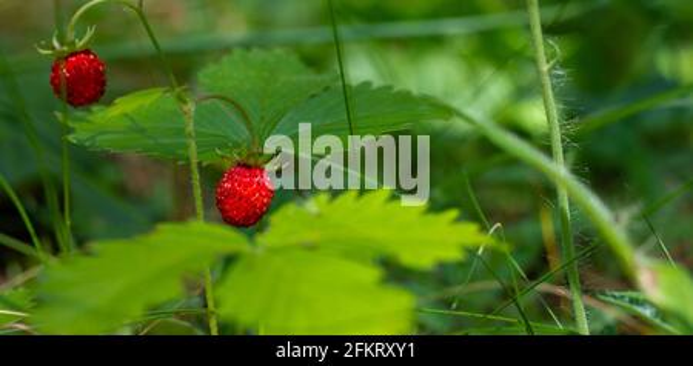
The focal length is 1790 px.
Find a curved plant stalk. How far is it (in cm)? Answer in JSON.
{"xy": [570, 188], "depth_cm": 31.1}
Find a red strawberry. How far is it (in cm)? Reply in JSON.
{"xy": [244, 194], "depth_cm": 39.4}
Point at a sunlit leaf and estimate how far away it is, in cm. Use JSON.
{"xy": [376, 228], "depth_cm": 32.6}
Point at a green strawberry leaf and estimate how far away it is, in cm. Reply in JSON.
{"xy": [262, 103], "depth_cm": 45.2}
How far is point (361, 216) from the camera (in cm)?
33.0
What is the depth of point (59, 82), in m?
0.417
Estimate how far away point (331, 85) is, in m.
0.468
